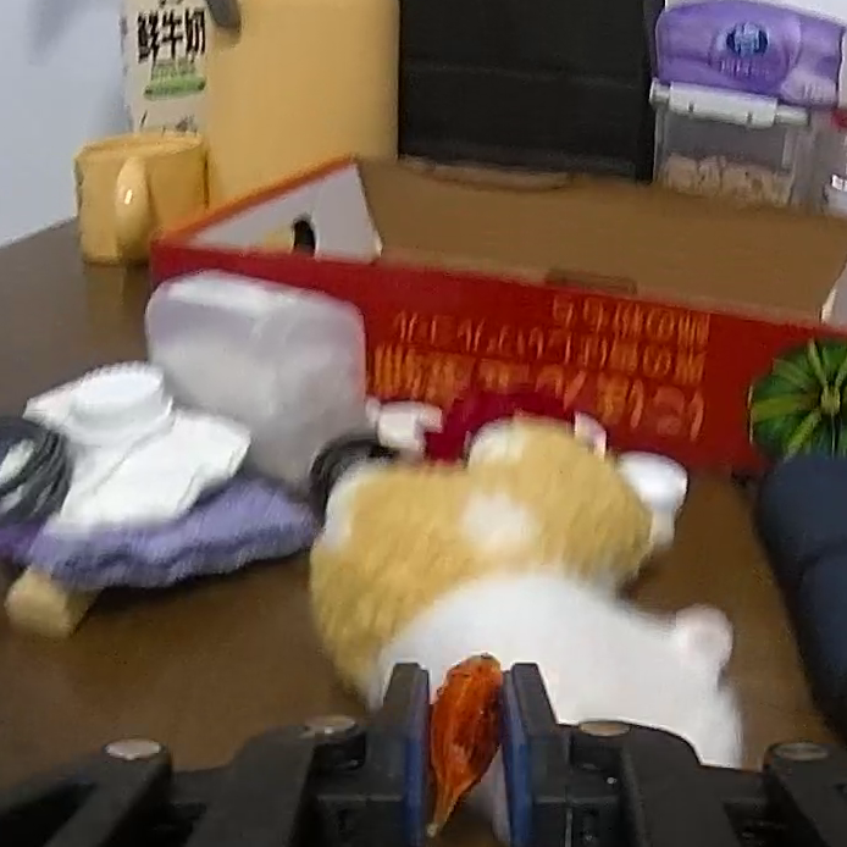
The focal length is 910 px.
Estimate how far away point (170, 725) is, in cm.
22.4
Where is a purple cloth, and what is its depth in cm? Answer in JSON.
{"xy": [170, 532], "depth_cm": 27.0}
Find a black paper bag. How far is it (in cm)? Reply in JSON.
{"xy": [524, 7], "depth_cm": 61.6}
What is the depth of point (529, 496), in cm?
22.7
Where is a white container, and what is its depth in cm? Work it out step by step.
Position in the image: (255, 361)
Edge pixels: (215, 414), (316, 293)
Size in the image = √((316 - 215)² + (414 - 293)²) = 158 px
Actual size ≈ 5.8 cm
Depth = focal length · actual size / size in the image = 910 · 5.8 / 158 = 33.4 cm
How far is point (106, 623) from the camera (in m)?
0.26
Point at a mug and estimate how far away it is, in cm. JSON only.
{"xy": [127, 191], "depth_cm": 53.5}
